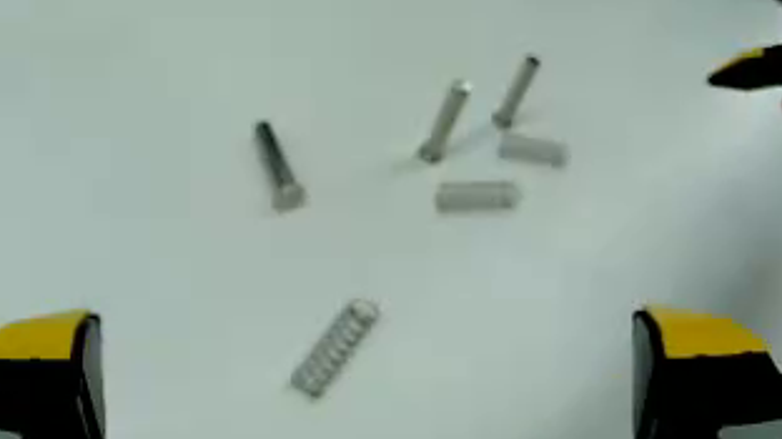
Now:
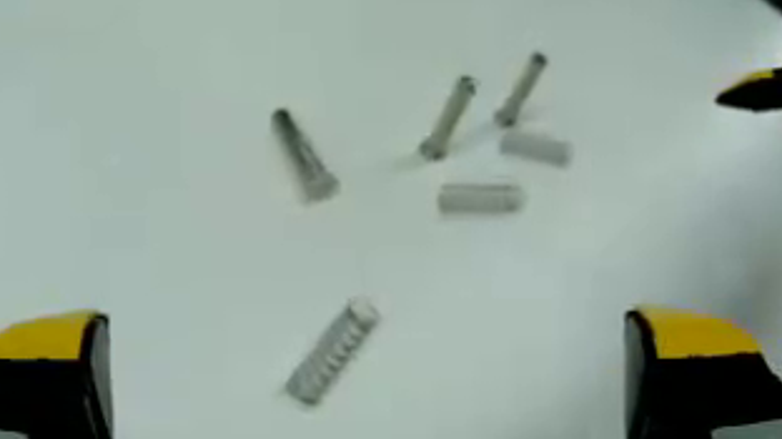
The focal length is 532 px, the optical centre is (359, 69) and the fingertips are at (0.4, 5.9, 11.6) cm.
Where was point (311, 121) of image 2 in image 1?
[290, 133]
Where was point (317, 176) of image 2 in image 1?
[286, 188]
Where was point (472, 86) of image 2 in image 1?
[465, 92]
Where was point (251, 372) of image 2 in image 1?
[255, 370]
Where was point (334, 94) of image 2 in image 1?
[326, 105]
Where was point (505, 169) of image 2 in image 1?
[501, 169]
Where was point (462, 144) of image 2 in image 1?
[459, 147]
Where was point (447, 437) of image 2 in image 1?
[448, 429]
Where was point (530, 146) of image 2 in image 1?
[526, 148]
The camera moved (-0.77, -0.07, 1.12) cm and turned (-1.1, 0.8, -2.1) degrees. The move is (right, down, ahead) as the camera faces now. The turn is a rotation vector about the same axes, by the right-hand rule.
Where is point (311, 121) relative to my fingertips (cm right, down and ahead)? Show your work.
Same point in image 1: (290, 133)
Lens distortion: too large to triangulate
Depth ~ 31.6 cm
Right of the camera = (x - centre x) * depth / focal length = (311 - 359) * 31.6 / 532 = -2.9 cm
Down from the camera = (y - centre y) * depth / focal length = (121 - 69) * 31.6 / 532 = 3.1 cm
From the fingertips = (right, down, depth) - fingertips = (-2.9, 3.1, 31.6) - (0.4, 5.9, 11.6) = (-3.3, -2.8, 20.0) cm
Is that point where the fingertips would close? no
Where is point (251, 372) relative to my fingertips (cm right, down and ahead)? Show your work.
Same point in image 1: (255, 370)
Lens distortion: large, but it mostly cancels out here
Corrected for the turn = (255, 370) rotated by (1.1, -0.8, 2.1) degrees = (238, 353)
Disparity in y = 353 - 372 = -19 px
Pixels from centre = 353 - 69 = 284 px
Depth = (focal length * move down - pixels from centre * move ahead) / disparity = (532 * (-0.07) - 284 * 1.12) / (-19) = (-37.24 - 318.08) / (-19) = -355.32 / (-19) = 18.7 cm
Right of the camera ~ -4.3 cm
Down from the camera ~ 12.2 cm
From the fingertips = (right, down, depth) - fingertips = (-4.3, 12.2, 18.7) - (0.4, 5.9, 11.6) = (-4.7, 6.3, 7.1) cm
Is that point where the fingertips would close? no
